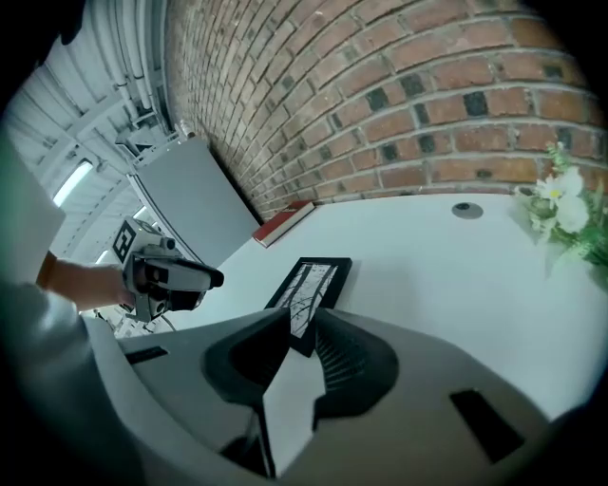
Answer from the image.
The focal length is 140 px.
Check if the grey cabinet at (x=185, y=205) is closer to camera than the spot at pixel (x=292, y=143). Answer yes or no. no
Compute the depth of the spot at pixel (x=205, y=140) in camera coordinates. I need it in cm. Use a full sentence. The estimated depth of the spot at pixel (x=205, y=140) from the camera is 87.6 centimetres.
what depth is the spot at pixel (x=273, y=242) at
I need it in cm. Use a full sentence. From where the picture was taken, the spot at pixel (x=273, y=242) is about 48.8 centimetres away.
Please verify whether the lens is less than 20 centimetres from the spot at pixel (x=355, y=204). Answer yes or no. no
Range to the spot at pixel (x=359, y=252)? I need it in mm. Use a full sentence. Measured from the camera, the spot at pixel (x=359, y=252) is 248 millimetres away.
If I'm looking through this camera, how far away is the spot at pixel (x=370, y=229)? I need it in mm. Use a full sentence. In camera coordinates, the spot at pixel (x=370, y=229) has a depth of 282 millimetres.
